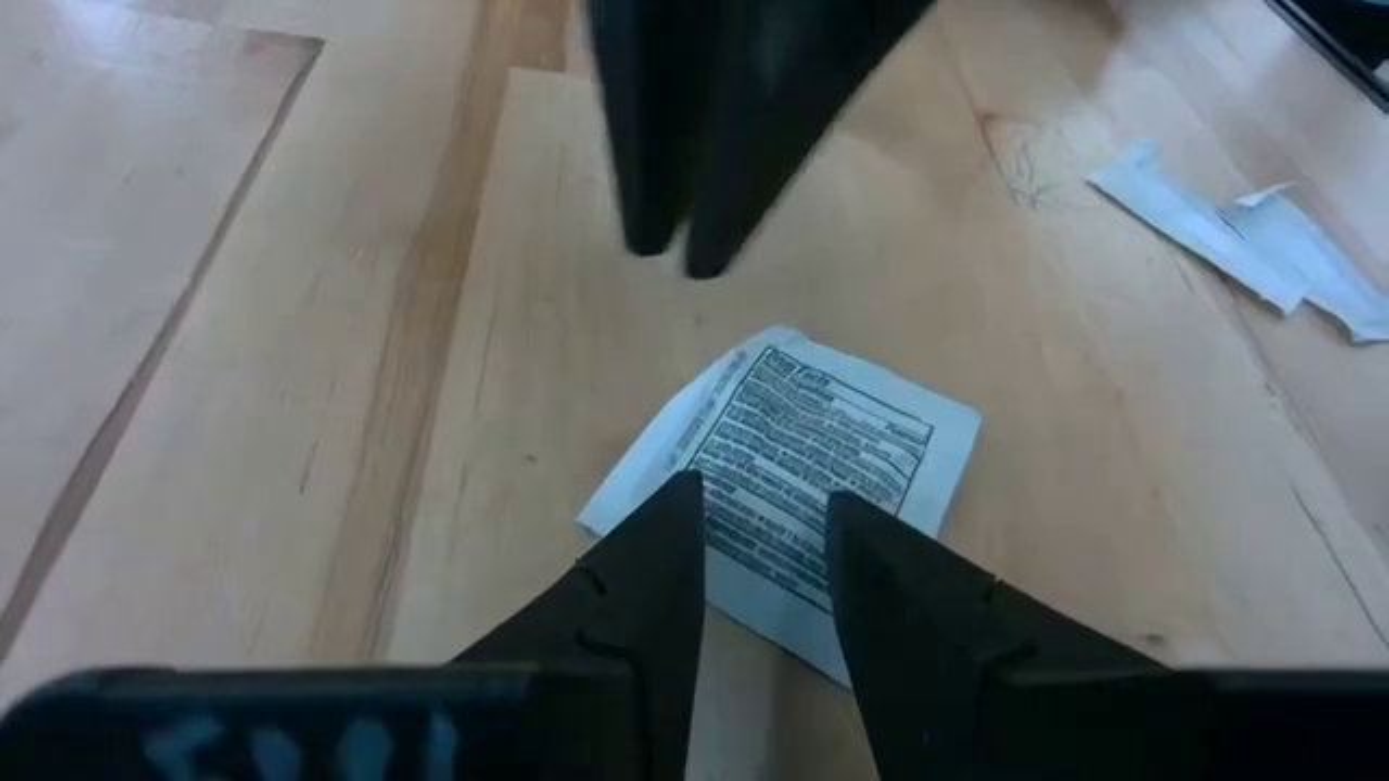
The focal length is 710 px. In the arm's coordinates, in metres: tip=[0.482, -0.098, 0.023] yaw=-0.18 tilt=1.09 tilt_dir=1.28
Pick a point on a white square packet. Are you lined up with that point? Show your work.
White square packet: at (836, 434)
Where the gripper would land if it went straight down: (762, 524)
Error right in the picture ~ 0.014 m
Error up in the picture ~ 0.018 m
Picture right, in the arm's axes = (cos(yaw), sin(yaw)) = (cos(-0.18), sin(-0.18)) = (0.984, -0.179)
Picture up, in the arm's axes = (-sin(yaw), cos(yaw)) = (0.179, 0.984)
Move = error right * picture right + error up * picture up = 0.014 * (0.984, -0.179) + 0.018 * (0.179, 0.984) = (0.017, 0.015) m
Goal = tip + move = (0.482, -0.098) + (0.017, 0.015) = (0.499, -0.083) m
Length of the move = sqrt(0.017**2 + 0.015**2) = 0.023 m
Lined up (within 0.02 m)? 0.023 >= 0.02, so no
